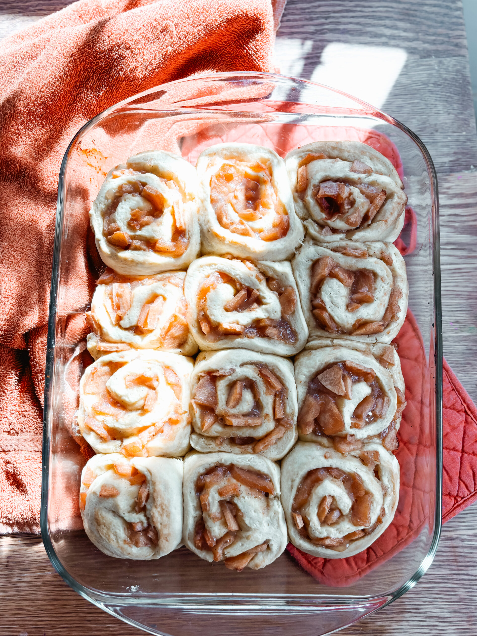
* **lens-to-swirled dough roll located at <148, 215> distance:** 46.9 centimetres
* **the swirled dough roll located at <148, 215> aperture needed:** 6.9 centimetres
